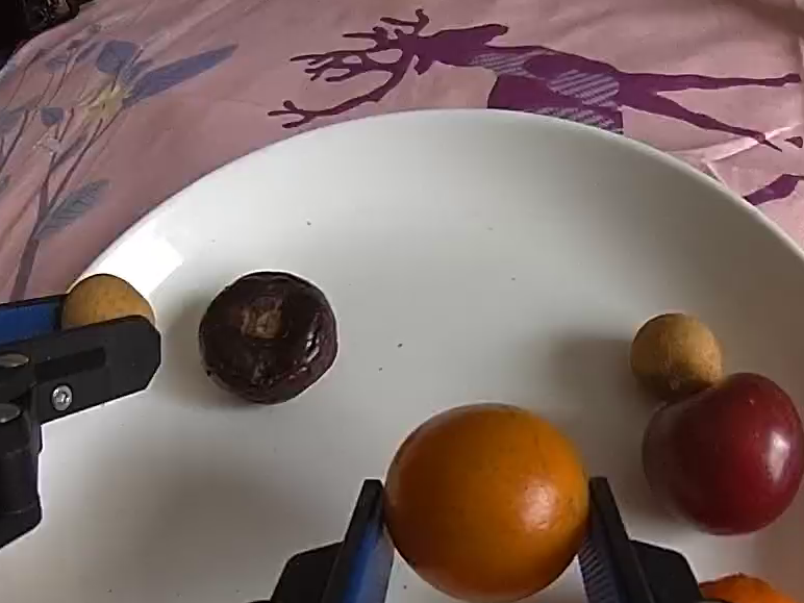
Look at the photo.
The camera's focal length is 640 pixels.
- Is the width of the dark wrinkled fruit located at (268, 336) smaller than 1.8 centimetres?
[A] Yes
[B] No
- B
- Where is the red plum vertically in the frame compared to the dark wrinkled fruit located at (268, 336), up or down?
[A] up
[B] down
- B
- To bring the dark wrinkled fruit located at (268, 336) to the red plum, is the motion to the right or to the left in the image?
[A] right
[B] left
- A
- For the dark wrinkled fruit located at (268, 336) to reach the orange located at (486, 517), which vertical direction in the image does it need to move?
[A] up
[B] down
- B
- To put the orange located at (486, 517) where the red plum is, should it go right or left in the photo?
[A] left
[B] right
- B
